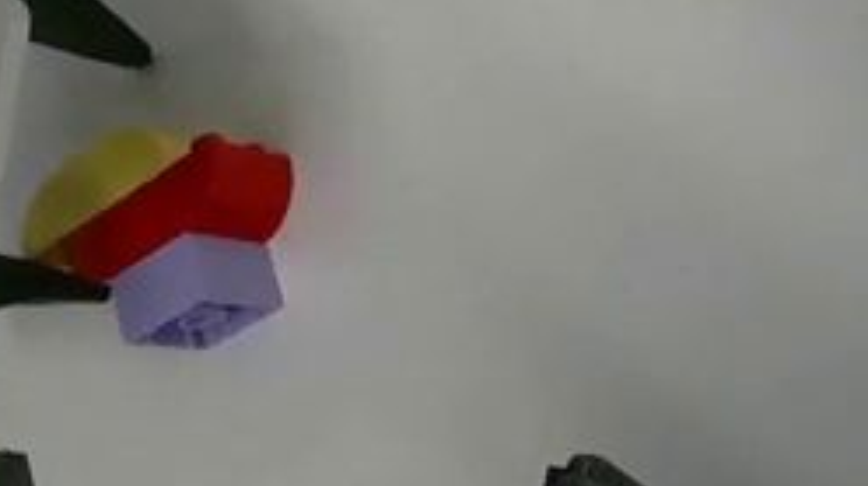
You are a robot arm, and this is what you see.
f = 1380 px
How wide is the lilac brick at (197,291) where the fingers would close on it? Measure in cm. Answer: 4.2 cm
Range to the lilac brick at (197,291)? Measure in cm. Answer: 35.4 cm
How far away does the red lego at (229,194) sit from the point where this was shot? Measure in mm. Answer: 354 mm
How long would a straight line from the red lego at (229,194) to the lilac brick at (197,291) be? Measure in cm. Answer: 2.6 cm
